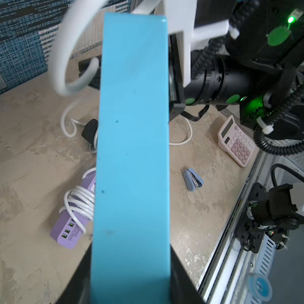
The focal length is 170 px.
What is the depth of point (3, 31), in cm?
41.6
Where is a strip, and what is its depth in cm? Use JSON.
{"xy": [132, 148], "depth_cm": 7.1}
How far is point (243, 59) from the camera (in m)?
0.178
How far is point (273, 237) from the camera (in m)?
0.480
